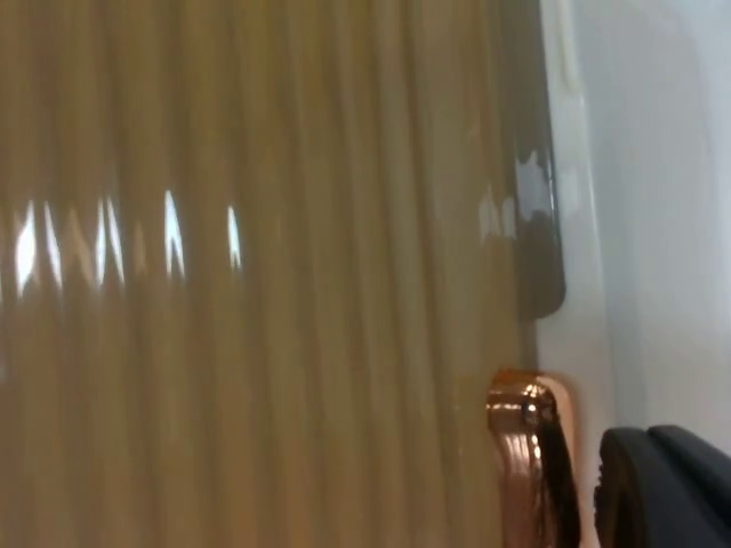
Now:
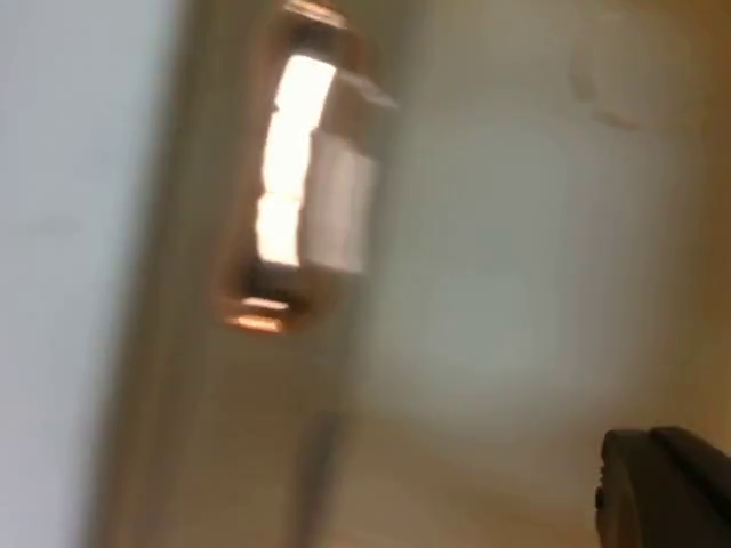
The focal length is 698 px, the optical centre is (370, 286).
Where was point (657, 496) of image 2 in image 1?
on the gripper
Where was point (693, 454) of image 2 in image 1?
on the gripper
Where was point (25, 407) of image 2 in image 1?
out of view
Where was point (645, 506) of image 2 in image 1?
on the gripper
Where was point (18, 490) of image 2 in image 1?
out of view
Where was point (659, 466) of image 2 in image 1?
on the gripper
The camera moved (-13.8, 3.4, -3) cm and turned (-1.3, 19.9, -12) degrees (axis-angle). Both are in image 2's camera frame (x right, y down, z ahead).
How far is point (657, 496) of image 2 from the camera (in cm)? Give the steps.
Same point in image 1: it moves with the camera, so can't triangulate
Depth by eye ≈ 9.5 cm
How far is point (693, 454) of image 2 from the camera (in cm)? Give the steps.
Same point in image 1: it moves with the camera, so can't triangulate
Depth by eye ≈ 10.6 cm
